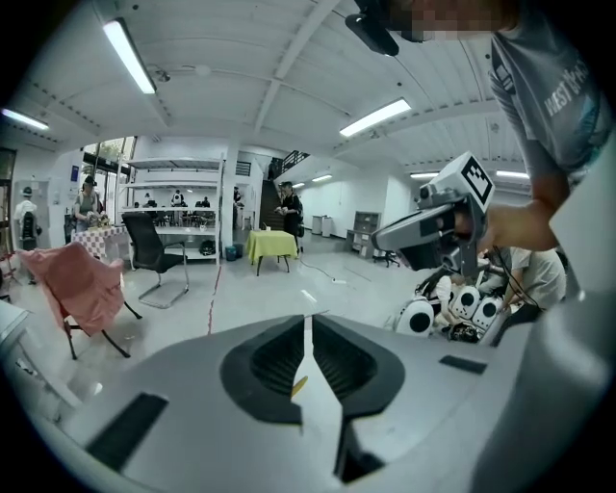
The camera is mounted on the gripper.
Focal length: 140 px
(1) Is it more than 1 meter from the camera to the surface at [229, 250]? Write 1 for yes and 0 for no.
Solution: 1
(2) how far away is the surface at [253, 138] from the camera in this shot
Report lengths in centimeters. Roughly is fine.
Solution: 246 centimeters
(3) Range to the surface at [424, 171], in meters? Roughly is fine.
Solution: 3.02 meters
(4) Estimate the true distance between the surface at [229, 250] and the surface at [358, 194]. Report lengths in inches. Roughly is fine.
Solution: 149 inches
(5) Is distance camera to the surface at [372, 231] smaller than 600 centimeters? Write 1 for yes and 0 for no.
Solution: 1
